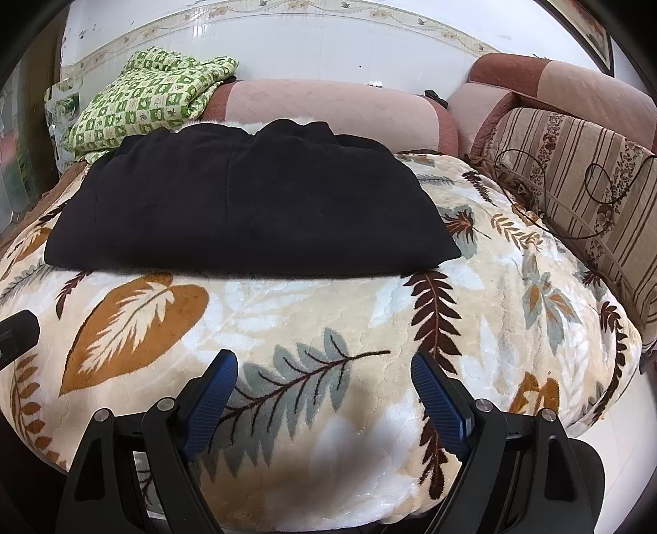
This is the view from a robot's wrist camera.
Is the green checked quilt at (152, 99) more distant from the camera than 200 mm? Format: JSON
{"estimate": true}

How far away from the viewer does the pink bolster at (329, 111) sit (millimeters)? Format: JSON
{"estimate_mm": 567}

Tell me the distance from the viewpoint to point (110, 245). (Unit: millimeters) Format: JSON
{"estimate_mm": 172}

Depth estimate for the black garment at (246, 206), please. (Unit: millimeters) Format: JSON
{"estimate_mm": 187}

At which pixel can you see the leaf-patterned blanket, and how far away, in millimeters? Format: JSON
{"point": [308, 321], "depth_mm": 191}

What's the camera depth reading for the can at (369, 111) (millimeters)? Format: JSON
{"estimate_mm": null}

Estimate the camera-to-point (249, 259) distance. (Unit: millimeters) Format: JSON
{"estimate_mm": 199}

